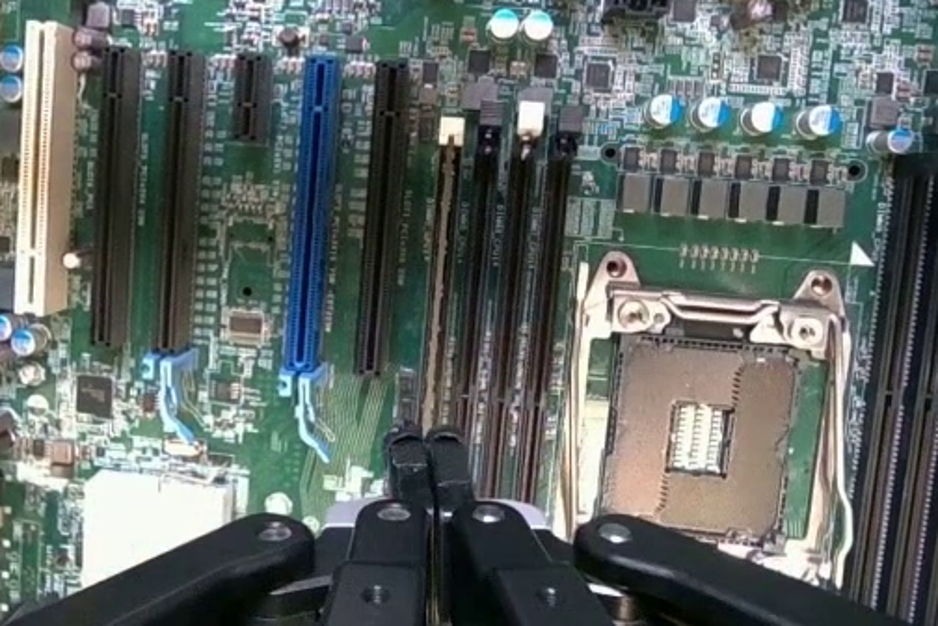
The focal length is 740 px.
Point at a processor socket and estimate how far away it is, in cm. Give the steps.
Location: (702, 423)
Opposite edges: (563, 401), (845, 426)
Apparent size = √((845 − 563)² + (426 − 401)²) = 283 px
True size ≈ 7.6 cm
Distance = focal length × true size / apparent size = 740 × 7.6 / 283 = 19.9 cm
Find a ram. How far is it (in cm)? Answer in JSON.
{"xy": [440, 274], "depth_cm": 21.2}
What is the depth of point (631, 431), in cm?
21.1
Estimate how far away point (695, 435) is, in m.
0.210
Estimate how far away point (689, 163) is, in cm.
20.6
